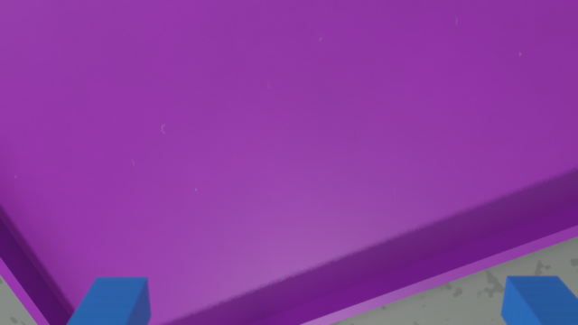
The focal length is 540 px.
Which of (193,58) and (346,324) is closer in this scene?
(193,58)

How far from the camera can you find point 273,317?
0.243 meters

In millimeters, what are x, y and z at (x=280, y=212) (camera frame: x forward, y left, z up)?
(226, 4, -21)

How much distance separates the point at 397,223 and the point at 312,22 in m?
0.091

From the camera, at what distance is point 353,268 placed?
0.771 ft

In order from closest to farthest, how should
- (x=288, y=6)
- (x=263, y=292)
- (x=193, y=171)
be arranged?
(x=288, y=6)
(x=193, y=171)
(x=263, y=292)

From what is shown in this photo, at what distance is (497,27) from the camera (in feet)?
0.646

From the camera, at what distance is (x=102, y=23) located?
199 mm

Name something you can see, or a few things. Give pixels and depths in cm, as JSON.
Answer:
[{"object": "tray", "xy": [280, 150], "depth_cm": 21.6}]

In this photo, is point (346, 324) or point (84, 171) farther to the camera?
point (346, 324)

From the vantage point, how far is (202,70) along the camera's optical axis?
0.672ft

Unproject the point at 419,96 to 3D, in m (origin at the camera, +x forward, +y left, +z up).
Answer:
(0.207, -0.050, 0.026)

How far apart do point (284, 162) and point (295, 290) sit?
0.202ft

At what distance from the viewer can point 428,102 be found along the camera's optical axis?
0.681 feet

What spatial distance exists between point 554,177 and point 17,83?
0.217m

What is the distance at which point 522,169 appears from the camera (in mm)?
217

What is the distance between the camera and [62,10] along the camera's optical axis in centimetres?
19.8

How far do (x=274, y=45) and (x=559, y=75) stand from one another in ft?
0.357
